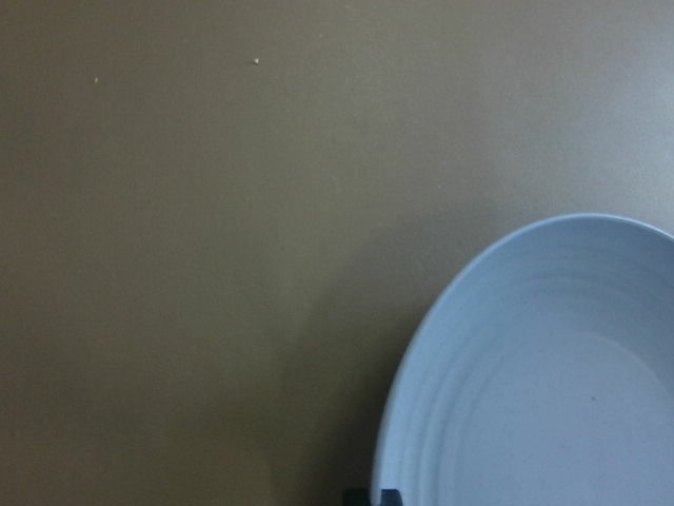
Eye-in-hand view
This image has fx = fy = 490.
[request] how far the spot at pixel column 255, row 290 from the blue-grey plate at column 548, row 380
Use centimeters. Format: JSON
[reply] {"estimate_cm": 13.0}
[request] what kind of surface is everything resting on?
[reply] a plain brownish-grey surface
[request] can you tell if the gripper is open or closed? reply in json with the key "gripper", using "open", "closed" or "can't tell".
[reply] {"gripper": "can't tell"}
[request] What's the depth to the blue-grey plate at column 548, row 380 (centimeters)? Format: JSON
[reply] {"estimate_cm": 21.0}
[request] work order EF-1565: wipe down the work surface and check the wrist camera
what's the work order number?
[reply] the work order number is EF-1565.
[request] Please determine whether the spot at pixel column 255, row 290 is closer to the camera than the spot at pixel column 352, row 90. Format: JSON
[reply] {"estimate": true}
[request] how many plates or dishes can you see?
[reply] just one
